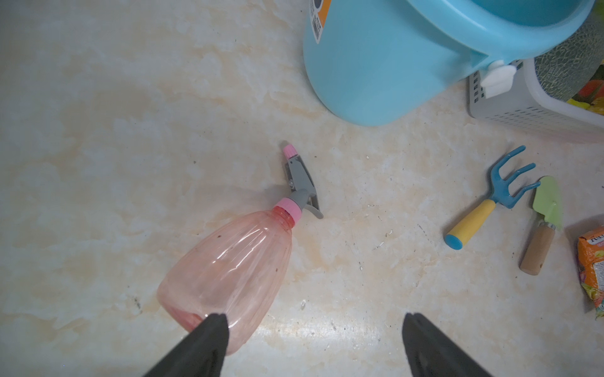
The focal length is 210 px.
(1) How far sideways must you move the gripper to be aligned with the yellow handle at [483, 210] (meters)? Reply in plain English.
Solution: The arm's lateral step to align the jaws with the yellow handle at [483, 210] is 0.264 m right.
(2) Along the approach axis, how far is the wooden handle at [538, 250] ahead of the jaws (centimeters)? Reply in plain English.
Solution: Projected onto the approach axis, the distance from the fingertips to the wooden handle at [538, 250] comes to 20.0 cm.
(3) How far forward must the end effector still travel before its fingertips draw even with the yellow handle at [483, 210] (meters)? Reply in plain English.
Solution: To be level with the yellow handle at [483, 210], the gripper must still advance 0.210 m.
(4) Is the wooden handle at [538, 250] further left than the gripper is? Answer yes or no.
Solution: No
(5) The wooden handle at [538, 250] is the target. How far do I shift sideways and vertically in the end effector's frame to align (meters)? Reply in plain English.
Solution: In gripper coordinates, pointing the fingers straight at the wooden handle at [538, 250] calls for a shift of 0.367 m right and 0.134 m down.
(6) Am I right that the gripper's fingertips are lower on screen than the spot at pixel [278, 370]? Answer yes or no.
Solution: No.
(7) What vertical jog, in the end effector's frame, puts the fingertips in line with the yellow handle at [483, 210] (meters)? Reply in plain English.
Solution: The up/down move of the end effector in its own frame that lines it up with the yellow handle at [483, 210] is 0.072 m down.
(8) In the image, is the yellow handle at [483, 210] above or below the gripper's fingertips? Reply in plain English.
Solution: In the image, the yellow handle at [483, 210] is above the gripper's fingertips.
